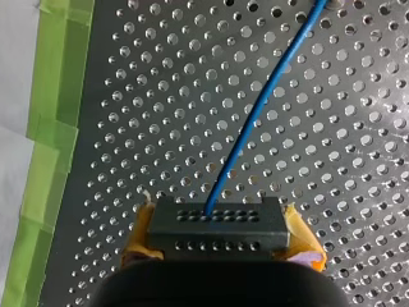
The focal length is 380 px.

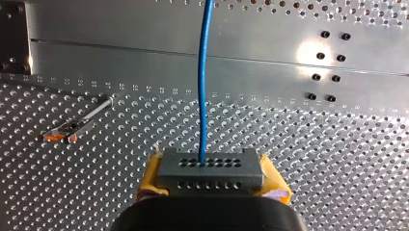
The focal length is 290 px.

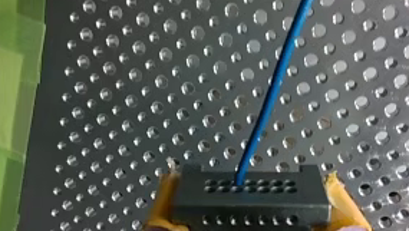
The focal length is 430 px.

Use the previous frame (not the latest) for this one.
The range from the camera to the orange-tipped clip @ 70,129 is 31cm.
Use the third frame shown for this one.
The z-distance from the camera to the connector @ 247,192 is 12cm.
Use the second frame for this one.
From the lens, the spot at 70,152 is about 47cm away.
